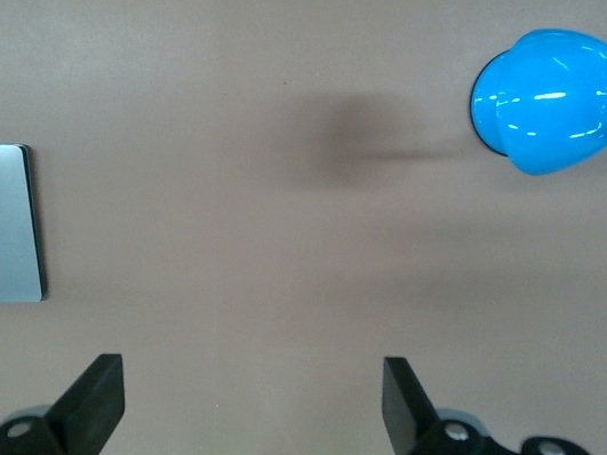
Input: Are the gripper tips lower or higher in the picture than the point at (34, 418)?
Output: The gripper tips are higher in the picture.
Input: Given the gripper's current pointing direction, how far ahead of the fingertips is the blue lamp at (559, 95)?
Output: That'd be 6.7 inches.
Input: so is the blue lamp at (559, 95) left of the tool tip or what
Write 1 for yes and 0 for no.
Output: 0
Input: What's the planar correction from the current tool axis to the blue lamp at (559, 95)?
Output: Shift 8.4 inches right and 4.8 inches up.
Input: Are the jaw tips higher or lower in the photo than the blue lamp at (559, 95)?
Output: In the photo, the jaw tips appear lower than the blue lamp at (559, 95).
